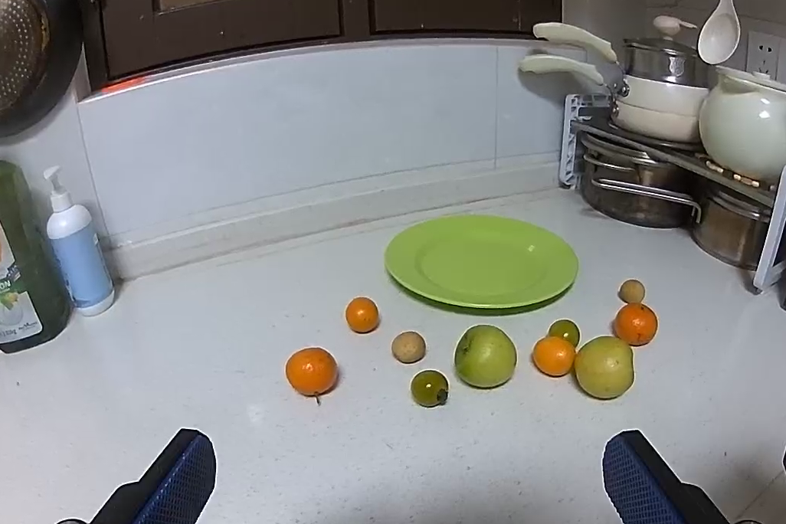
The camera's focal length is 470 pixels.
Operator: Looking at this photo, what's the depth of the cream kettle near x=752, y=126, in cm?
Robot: Approximately 42.0 cm.
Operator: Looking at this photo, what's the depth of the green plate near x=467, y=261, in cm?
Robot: Approximately 56.1 cm.
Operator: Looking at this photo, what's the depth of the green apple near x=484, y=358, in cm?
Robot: Approximately 36.1 cm.
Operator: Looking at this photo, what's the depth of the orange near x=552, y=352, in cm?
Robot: Approximately 38.0 cm.
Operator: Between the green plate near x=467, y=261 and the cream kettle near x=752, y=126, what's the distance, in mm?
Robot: Somewhere around 397 mm.
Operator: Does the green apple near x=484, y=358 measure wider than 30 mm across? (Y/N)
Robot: Y
